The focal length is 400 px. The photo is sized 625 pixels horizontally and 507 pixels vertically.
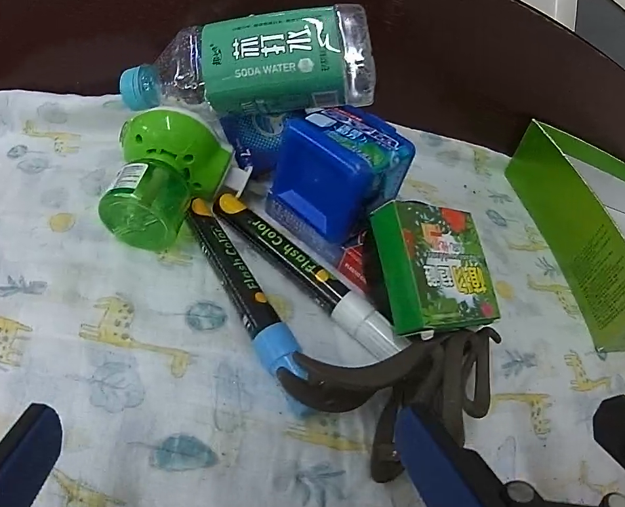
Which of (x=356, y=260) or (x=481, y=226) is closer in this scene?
(x=356, y=260)

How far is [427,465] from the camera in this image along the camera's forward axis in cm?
8.7

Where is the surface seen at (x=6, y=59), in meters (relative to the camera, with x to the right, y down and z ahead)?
(-0.248, -0.181, 0.245)

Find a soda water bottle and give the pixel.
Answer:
(271, 55)

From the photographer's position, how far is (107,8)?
23.8cm

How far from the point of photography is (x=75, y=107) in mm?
267

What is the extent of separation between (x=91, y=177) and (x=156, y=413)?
0.174 metres

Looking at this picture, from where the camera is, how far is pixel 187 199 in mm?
218

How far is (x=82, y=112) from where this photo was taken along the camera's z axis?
0.270m

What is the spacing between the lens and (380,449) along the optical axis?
15.0cm

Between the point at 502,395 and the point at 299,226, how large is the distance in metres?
0.149

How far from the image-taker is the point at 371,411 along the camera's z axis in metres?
0.172

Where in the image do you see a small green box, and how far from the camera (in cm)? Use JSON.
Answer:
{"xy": [431, 270], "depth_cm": 17.3}

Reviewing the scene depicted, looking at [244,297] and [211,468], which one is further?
[244,297]

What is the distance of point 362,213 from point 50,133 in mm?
253

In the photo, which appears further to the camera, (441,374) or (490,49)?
(490,49)

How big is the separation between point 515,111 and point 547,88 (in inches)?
1.62

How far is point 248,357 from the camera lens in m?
0.181

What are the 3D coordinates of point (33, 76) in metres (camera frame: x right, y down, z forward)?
(-0.228, -0.163, 0.263)

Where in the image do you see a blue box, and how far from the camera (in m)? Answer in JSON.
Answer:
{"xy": [336, 178], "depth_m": 0.194}
